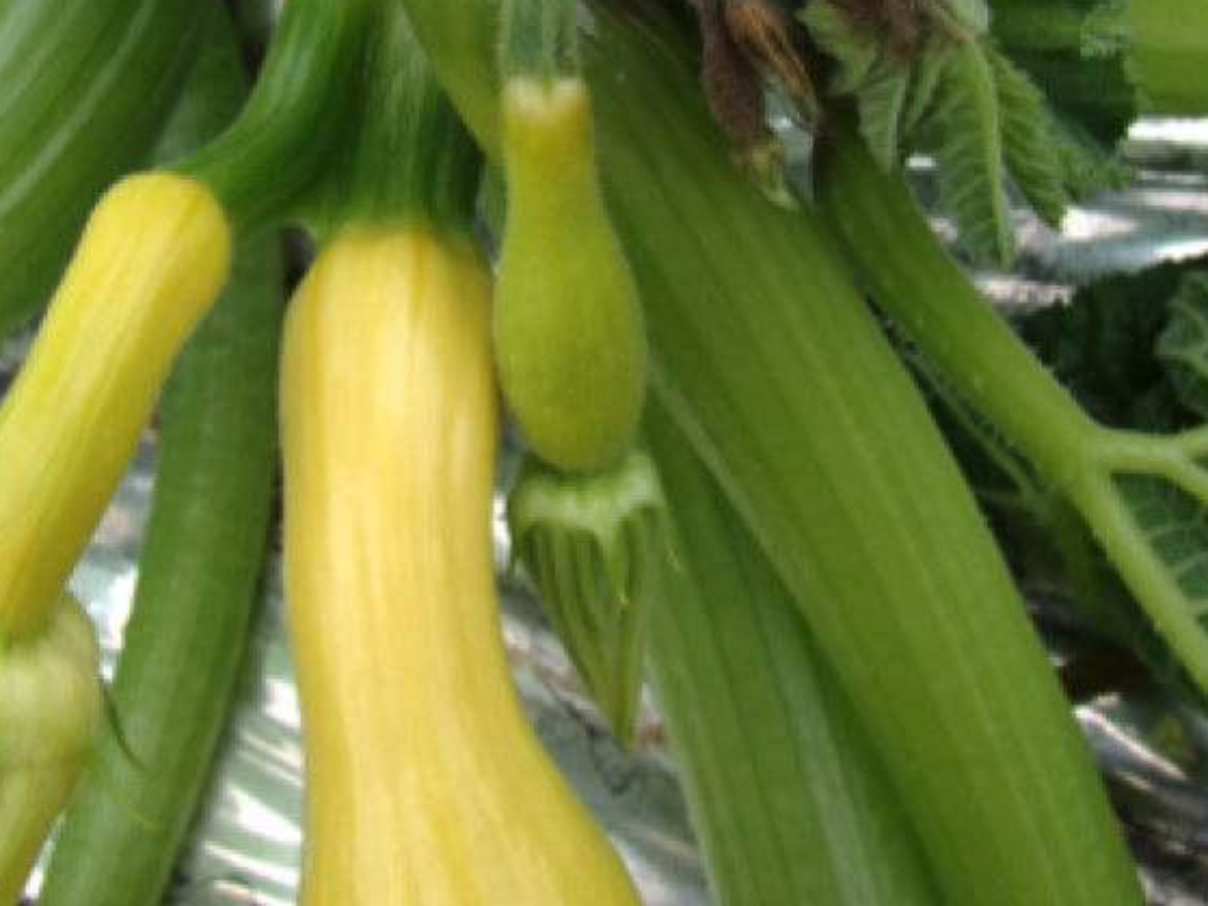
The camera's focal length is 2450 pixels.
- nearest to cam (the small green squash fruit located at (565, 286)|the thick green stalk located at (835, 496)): small green squash fruit
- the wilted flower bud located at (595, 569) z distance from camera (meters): 0.338
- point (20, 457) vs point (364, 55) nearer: point (20, 457)
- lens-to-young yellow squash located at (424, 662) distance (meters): 0.346
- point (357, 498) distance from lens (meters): 0.347
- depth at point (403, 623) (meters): 0.346
